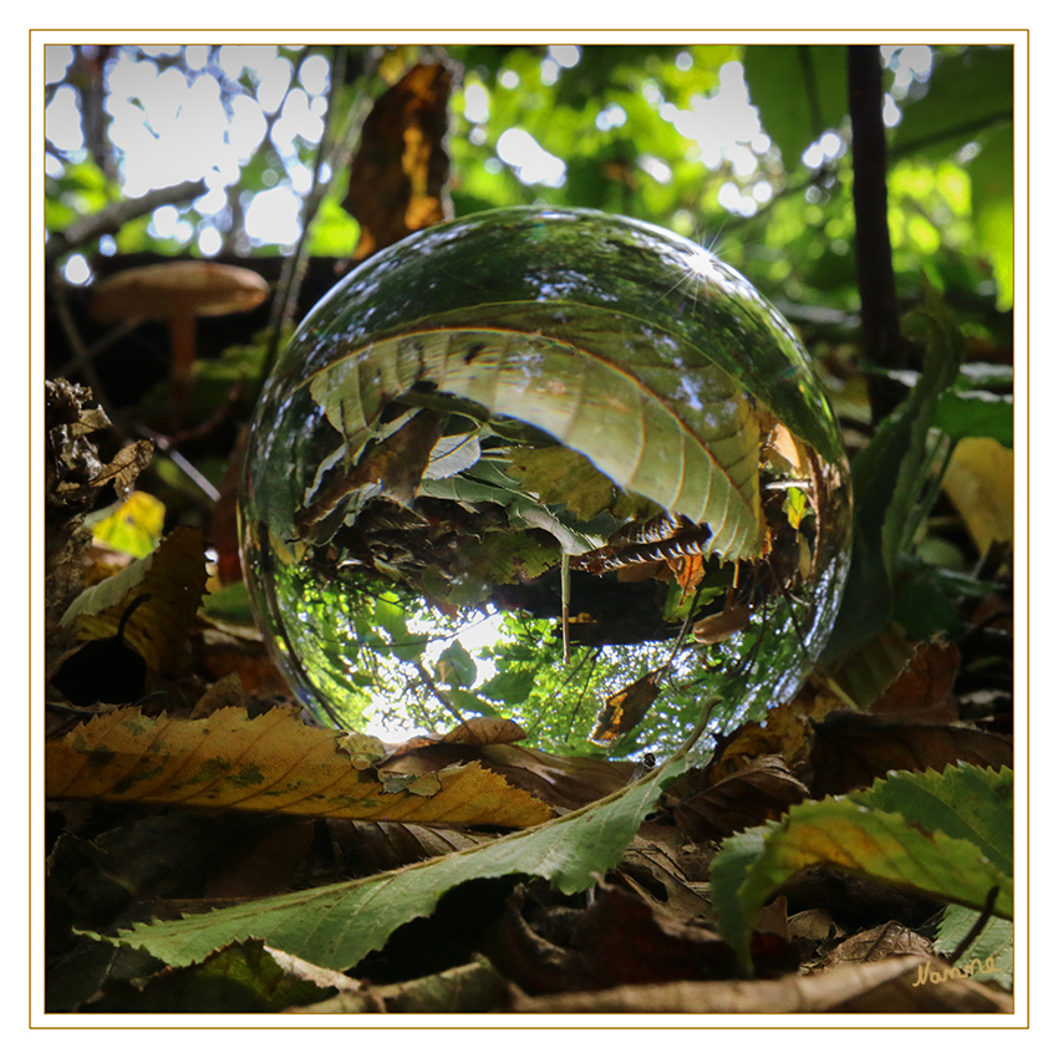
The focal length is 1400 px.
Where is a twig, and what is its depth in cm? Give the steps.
Pixel: (874, 228)
Opposite edges: (863, 45), (885, 415)
Apparent size = √((885 − 863)² + (415 − 45)²) = 371 px
Actual size ≈ 7.5 cm
Depth = focal length × actual size / apparent size = 1400 × 7.5 / 371 = 28.3 cm
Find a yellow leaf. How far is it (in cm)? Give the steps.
Pixel: (265, 772)
Opposite edges: (45, 749), (549, 809)
Apparent size = √((549 − 45)² + (809 − 749)²) = 508 px
Actual size ≈ 6.1 cm
Depth = focal length × actual size / apparent size = 1400 × 6.1 / 508 = 16.8 cm
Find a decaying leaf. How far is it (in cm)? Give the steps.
Pixel: (417, 888)
Opposite edges: (118, 942), (686, 763)
Apparent size = √((686 − 118)² + (942 − 763)²) = 596 px
Actual size ≈ 6.5 cm
Depth = focal length × actual size / apparent size = 1400 × 6.5 / 596 = 15.3 cm
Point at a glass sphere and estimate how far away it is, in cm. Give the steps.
Pixel: (543, 486)
Opposite edges: (244, 481), (847, 496)
Apparent size = √((847 − 244)² + (496 − 481)²) = 603 px
Actual size ≈ 7.8 cm
Depth = focal length × actual size / apparent size = 1400 × 7.8 / 603 = 18.1 cm
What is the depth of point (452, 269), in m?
0.192
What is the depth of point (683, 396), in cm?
17.9
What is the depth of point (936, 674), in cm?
20.8
